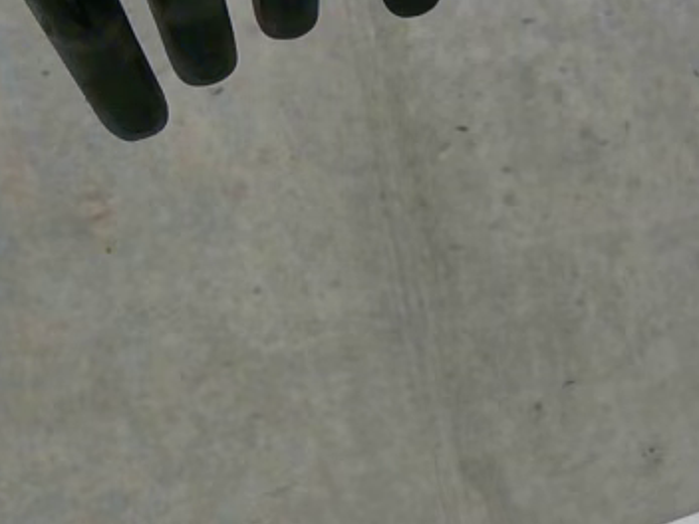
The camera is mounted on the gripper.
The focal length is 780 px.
[INFO] Euclidean distance the surface at (682,34) to the surface at (225,507) (inches): 25
[INFO] Euclidean distance the surface at (652,227) to the surface at (390,386) (inches): 12
[INFO] Euclidean distance the surface at (58,179) to the surface at (501,505) (inches): 19
[INFO] the surface at (682,34) depth from viewpoint (inches): 30
[INFO] lens-to-surface at (652,227) distance (inches): 30
[INFO] the surface at (225,507) depth (from camera) (inches): 26
[INFO] depth to the surface at (495,259) (inches): 28
